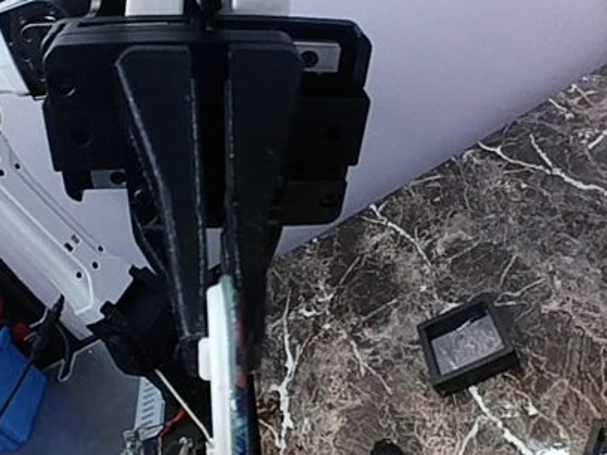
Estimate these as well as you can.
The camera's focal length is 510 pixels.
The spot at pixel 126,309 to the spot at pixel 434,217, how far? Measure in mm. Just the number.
341
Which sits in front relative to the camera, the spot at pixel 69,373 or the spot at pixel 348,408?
spot at pixel 348,408
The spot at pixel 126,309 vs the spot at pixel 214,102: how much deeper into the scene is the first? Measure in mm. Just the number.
313
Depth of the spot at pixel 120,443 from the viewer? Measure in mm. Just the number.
515
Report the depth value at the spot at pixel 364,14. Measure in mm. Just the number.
580
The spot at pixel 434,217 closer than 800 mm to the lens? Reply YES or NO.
YES
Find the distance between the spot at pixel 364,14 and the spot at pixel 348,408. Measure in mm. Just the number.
444
